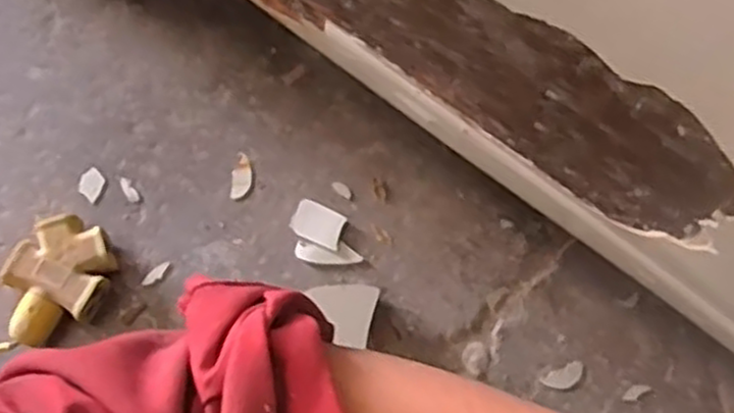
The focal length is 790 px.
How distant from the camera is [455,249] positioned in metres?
0.725

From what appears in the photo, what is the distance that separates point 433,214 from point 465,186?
0.041 meters

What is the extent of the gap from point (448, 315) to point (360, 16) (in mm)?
363

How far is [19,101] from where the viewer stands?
776mm

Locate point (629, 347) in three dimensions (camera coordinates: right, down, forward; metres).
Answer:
(0.235, 0.126, 0.700)

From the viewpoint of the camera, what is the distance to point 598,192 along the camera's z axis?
38.5 cm

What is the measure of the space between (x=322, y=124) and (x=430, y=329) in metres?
0.225

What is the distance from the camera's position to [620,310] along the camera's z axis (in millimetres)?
709

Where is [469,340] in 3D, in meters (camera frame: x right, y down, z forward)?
(0.092, 0.119, 0.697)

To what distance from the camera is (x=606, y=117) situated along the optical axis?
12.74 inches

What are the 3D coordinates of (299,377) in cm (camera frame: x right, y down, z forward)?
(-2.2, 5.7, 25.9)

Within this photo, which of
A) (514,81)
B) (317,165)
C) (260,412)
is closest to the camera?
(260,412)

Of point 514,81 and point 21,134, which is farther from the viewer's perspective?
point 21,134

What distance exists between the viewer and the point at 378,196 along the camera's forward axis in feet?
2.438

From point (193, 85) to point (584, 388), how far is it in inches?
18.59

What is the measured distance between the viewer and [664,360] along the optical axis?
69.7 cm

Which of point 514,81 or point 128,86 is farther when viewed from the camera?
point 128,86

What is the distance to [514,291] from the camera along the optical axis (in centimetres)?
71.8

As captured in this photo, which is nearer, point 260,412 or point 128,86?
point 260,412

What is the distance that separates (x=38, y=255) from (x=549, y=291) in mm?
457

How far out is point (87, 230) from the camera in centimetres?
69.2

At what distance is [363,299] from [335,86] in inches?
8.70

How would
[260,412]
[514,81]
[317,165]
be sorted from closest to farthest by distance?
[260,412], [514,81], [317,165]
